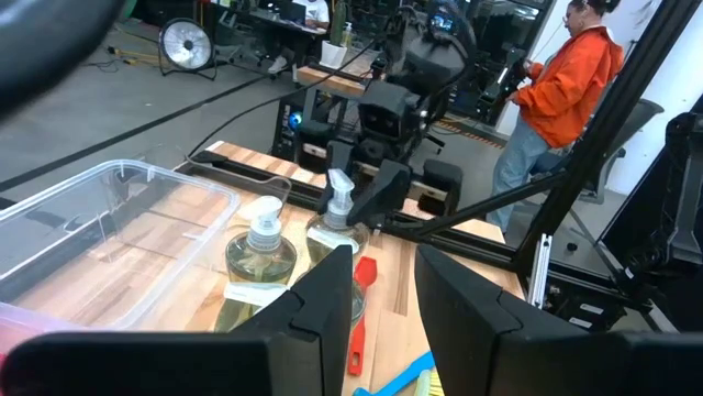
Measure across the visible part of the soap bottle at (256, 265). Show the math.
Real size ≈ 5.6 cm
Edges: (226, 261), (292, 270)
Size in pixels = sqrt((292 - 226)^2 + (270 - 261)^2) = 67 px
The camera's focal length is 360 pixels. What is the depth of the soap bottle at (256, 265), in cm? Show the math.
Depth = focal length * real size / size in pixels = 360 * 5.6 / 67 = 30.1 cm
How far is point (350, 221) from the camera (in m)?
0.33
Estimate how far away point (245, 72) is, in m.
4.59
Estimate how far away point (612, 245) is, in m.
2.62
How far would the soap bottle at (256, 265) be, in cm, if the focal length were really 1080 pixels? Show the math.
Depth = focal length * real size / size in pixels = 1080 * 5.6 / 67 = 90.3 cm
